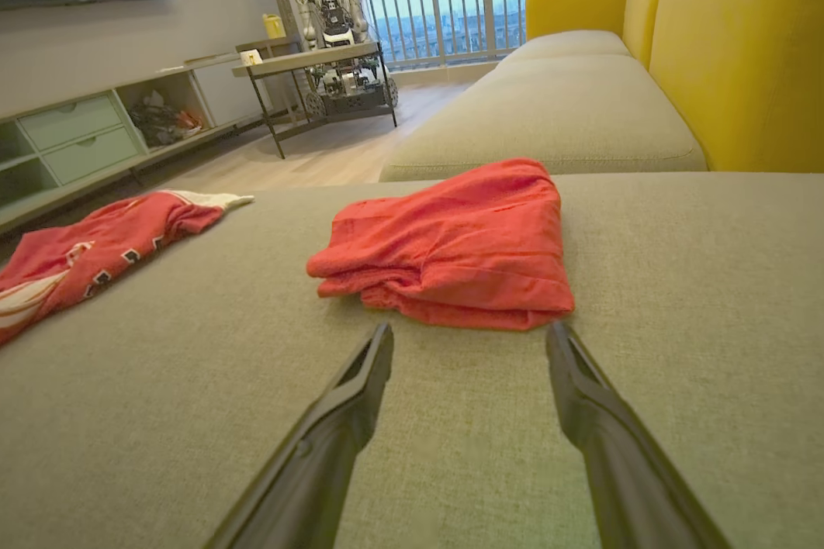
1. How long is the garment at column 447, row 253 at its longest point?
approx. 16.9 cm
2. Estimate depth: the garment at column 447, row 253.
approx. 22.1 cm
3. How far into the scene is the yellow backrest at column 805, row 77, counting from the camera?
approx. 43.3 cm
